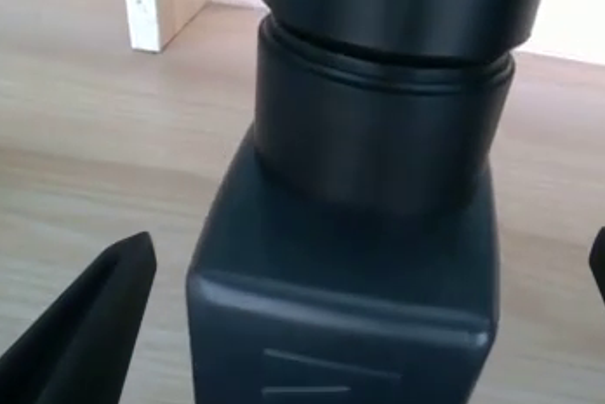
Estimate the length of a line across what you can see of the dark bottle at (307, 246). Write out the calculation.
True size ≈ 3.3 cm
Endpoints: (202, 231), (500, 274)
Apparent size = √((500 − 202)² + (274 − 231)²) = 301 px
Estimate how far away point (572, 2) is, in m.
0.371
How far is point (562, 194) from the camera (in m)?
0.275
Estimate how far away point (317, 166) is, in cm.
6.4
